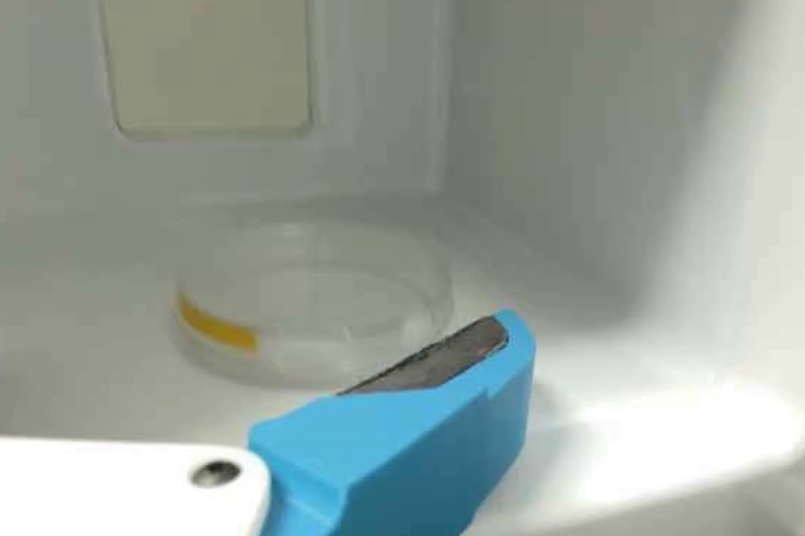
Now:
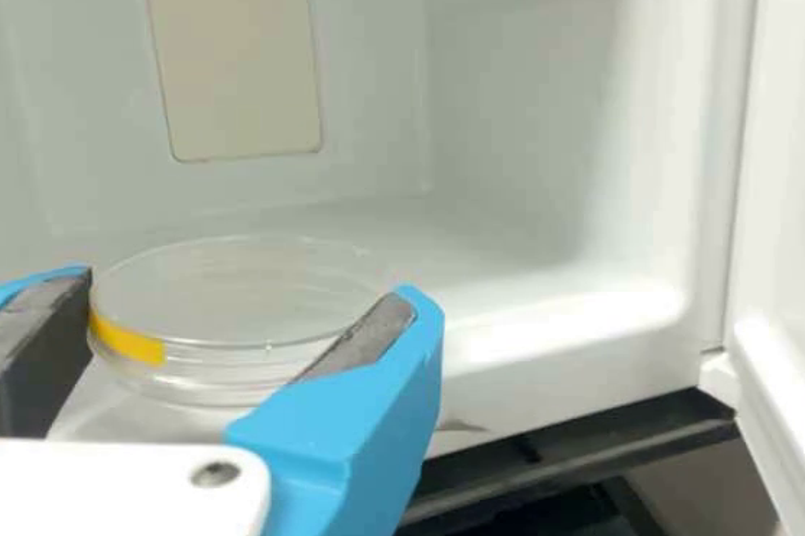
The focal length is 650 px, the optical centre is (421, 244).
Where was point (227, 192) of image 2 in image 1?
[185, 174]
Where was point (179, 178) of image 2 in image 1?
[125, 152]
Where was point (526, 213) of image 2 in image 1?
[563, 242]
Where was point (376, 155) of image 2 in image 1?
[376, 143]
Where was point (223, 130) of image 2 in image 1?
[184, 96]
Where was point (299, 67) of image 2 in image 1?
[287, 23]
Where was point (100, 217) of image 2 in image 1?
[19, 193]
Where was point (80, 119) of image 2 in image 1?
out of view
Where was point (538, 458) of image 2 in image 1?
out of view
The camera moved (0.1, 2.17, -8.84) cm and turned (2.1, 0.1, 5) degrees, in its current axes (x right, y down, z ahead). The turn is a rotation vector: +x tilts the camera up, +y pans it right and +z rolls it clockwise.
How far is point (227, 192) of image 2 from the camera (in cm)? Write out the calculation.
In image 1: (185, 174)
Lens distortion: small
With the camera's turn undone = (185, 174) rotated by (-2.1, -0.1, -5) degrees = (180, 219)
Disparity in x = 180 - 227 = -47 px
Pixels from centre = 180 - 421 = -241 px
Depth = (focal length * move right - pixels from centre * move ahead) / disparity = (650 * 0.1 - (-241) * (-8.84)) / (-47) = (65 - 2130.44) / (-47) = -2065.44 / (-47) = 43.9 cm
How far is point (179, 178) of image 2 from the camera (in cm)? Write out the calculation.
In image 1: (125, 152)
Lens distortion: small
With the camera's turn undone = (125, 152) rotated by (-2.1, -0.1, -5) degrees = (119, 202)
Disparity in x = 119 - 179 = -60 px
Pixels from centre = 119 - 421 = -302 px
Depth = (focal length * move right - pixels from centre * move ahead) / disparity = (650 * 0.1 - (-302) * (-8.84)) / (-60) = (65 - 2669.68) / (-60) = -2604.68 / (-60) = 43.4 cm
